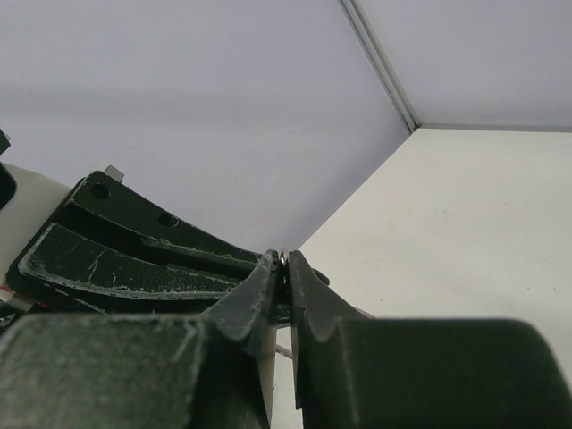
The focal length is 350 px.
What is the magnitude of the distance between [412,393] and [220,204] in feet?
2.545

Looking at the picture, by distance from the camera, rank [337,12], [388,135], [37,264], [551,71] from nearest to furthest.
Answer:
[37,264], [551,71], [337,12], [388,135]

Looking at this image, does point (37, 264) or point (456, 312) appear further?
point (456, 312)

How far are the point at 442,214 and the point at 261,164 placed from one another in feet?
1.316

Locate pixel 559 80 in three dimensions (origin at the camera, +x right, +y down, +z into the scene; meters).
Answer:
(0.451, -0.226, 0.572)

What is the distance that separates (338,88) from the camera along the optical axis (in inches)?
32.86

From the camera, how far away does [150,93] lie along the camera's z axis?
2.198 ft

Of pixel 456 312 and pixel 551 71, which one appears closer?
pixel 456 312

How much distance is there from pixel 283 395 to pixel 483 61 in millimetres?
699

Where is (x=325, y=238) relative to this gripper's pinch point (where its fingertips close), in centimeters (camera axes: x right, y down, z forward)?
(8.9, 3.1, 64.9)

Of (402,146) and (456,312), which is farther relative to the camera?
(402,146)

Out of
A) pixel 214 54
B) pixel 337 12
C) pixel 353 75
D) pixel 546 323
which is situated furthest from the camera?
pixel 353 75

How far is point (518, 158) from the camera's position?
619mm

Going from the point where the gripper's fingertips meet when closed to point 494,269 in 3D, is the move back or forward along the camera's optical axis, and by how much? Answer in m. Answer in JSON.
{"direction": "forward", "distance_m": 0.346}

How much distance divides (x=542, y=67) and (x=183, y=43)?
642 mm

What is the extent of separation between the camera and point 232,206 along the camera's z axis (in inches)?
31.57

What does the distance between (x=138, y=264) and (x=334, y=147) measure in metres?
0.769

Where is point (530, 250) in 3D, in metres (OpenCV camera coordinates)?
(0.342, 0.047, 0.484)

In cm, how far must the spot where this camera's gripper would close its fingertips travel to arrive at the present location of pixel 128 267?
6.8

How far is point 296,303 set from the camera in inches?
3.53

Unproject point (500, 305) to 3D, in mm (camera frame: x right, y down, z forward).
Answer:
(282, 116, 454)

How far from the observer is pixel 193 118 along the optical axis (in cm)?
71.6

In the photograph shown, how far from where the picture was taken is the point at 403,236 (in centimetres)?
65.3

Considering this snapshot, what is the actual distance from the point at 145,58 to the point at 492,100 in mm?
686

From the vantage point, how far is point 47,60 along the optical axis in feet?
1.938

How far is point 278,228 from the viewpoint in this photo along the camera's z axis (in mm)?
865

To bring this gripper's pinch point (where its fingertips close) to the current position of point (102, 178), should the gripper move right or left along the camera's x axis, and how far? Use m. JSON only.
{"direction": "left", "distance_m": 0.086}
